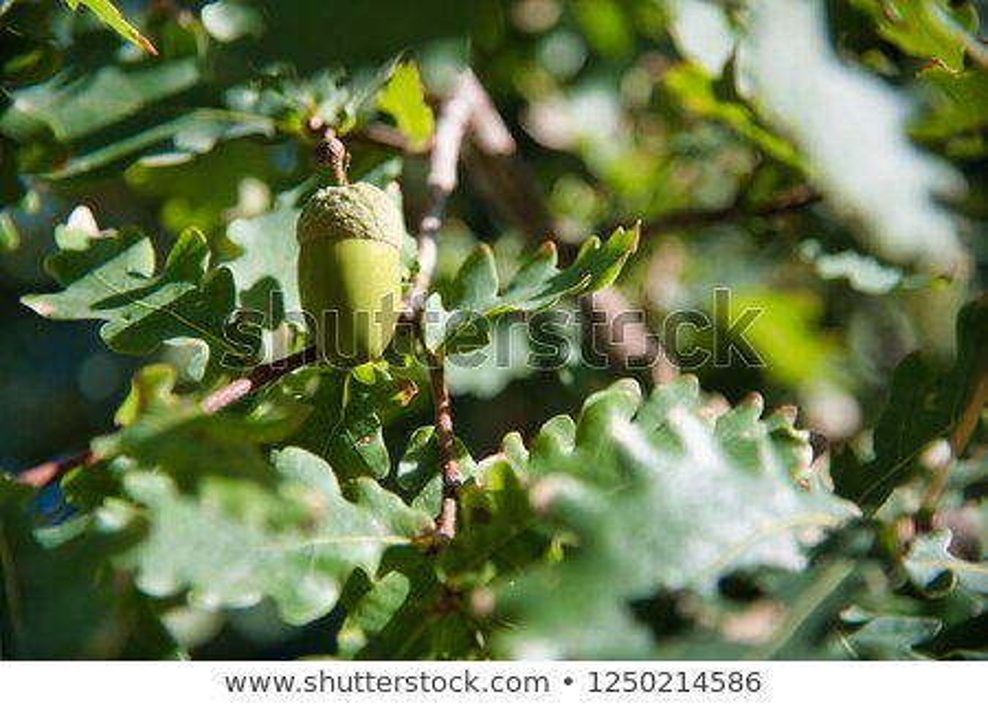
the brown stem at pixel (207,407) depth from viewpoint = 23.3 centimetres
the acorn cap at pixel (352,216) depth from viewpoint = 25.5 centimetres
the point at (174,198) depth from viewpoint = 35.7 centimetres
